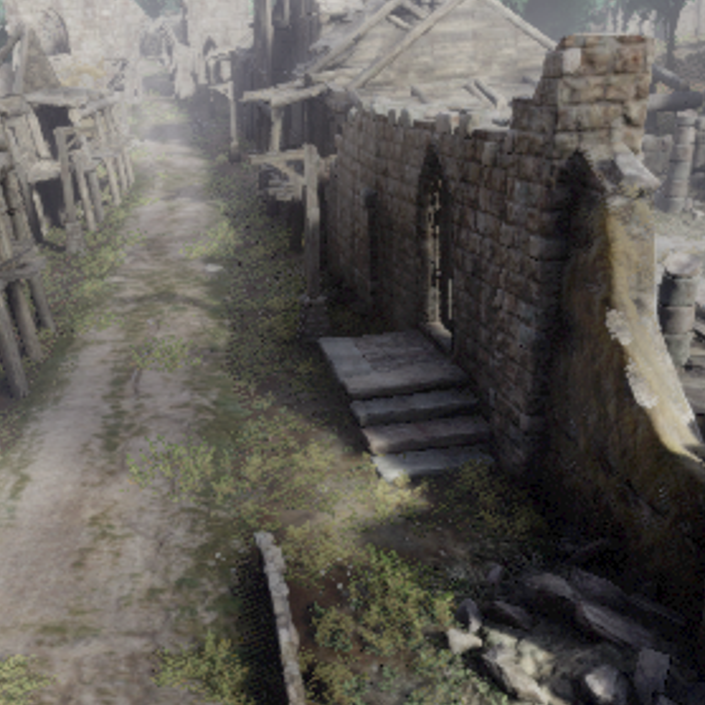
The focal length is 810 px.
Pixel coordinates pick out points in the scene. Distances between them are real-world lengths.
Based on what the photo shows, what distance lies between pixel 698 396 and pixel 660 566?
14.4 feet

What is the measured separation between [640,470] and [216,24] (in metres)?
75.4

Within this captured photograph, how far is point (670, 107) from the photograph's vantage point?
30924mm

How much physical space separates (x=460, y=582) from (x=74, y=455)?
24.4ft

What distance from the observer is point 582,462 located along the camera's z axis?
12736 mm

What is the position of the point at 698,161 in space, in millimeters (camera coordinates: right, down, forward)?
(10832, -6153, 29559)

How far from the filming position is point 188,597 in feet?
37.2

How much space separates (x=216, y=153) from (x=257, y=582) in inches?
1883

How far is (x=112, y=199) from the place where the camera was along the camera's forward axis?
1609 inches

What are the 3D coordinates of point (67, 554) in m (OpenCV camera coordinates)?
(-4.53, 3.21, 12.11)

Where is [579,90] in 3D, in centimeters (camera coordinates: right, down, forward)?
(290, -351, 1195)

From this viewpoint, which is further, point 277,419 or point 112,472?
point 277,419

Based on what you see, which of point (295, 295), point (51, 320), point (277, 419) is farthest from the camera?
point (295, 295)

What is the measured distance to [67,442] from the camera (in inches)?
599

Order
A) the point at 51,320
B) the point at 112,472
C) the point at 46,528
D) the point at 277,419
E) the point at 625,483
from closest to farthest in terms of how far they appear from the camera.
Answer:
1. the point at 625,483
2. the point at 46,528
3. the point at 112,472
4. the point at 277,419
5. the point at 51,320

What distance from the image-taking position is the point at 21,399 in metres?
17.4

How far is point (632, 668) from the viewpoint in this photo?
10.2 meters

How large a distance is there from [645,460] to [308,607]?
480 cm

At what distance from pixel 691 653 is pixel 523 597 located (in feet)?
6.39

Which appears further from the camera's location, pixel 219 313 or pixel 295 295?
pixel 295 295

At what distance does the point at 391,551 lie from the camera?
11637mm

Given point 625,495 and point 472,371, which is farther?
point 472,371

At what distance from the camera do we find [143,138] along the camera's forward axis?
61.9m
